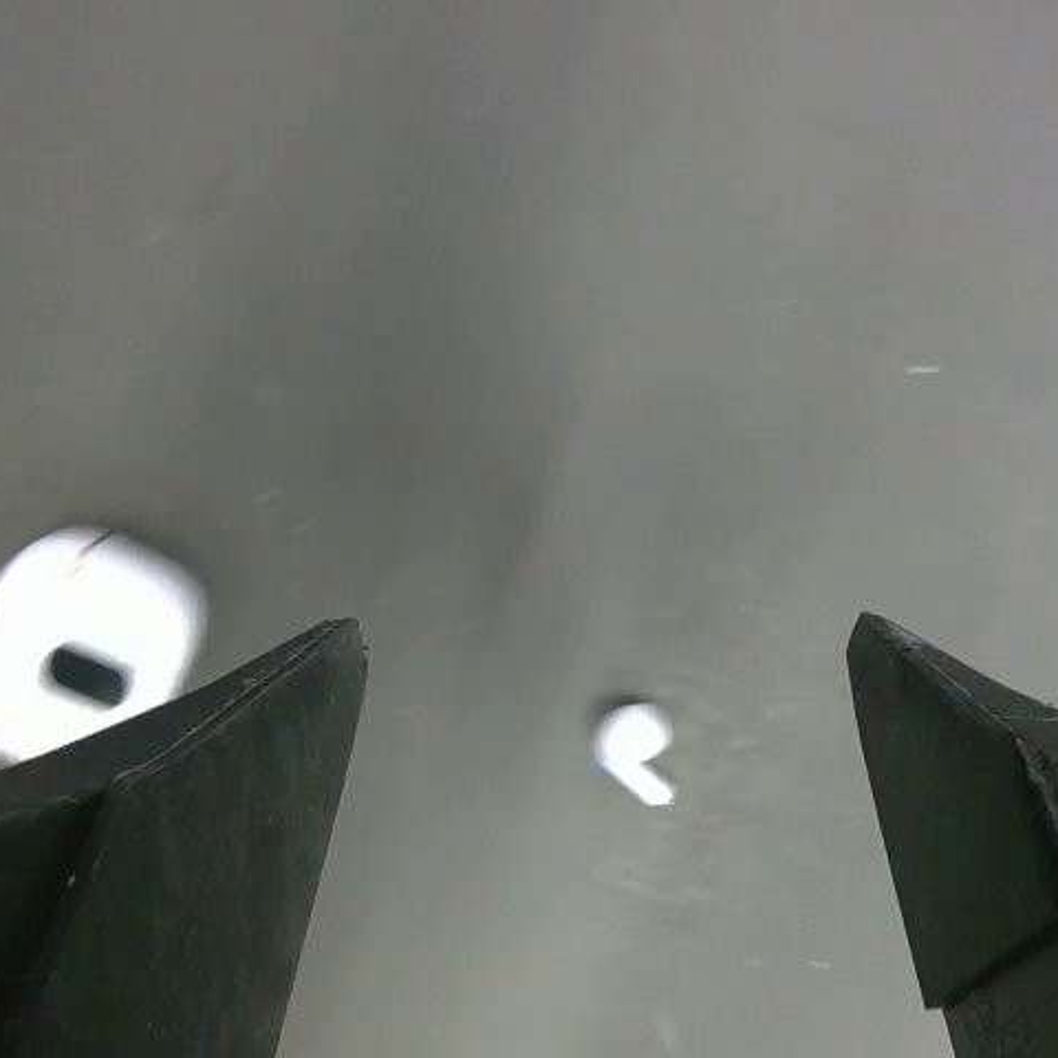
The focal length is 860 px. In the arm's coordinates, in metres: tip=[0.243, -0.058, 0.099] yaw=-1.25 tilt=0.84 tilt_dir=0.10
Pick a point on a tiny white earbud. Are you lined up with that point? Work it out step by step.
Tiny white earbud: pixel (633, 737)
Spot straight below the gripper: (532, 583)
Offset right in the image ≈ 0.027 m
Offset up in the image ≈ -0.043 m
Image right, in the arm's axes = (cos(yaw), sin(yaw)) = (cos(-1.25), sin(-1.25)) = (0.315, -0.949)
Image up, in the arm's axes = (-sin(yaw), cos(yaw)) = (0.949, 0.315)
Move = offset right · image right + offset up · image up = 0.027 · (0.315, -0.949) + (-0.043) · (0.949, 0.315) = (-0.032, -0.039) m
Goal = tip + move = (0.243, -0.058) + (-0.032, -0.039) = (0.211, -0.097) m
Length of the move = √((-0.032)² + (-0.039)²) = 0.050 m
Lined up (within 0.02 m)? 0.050 ≥ 0.02, so no
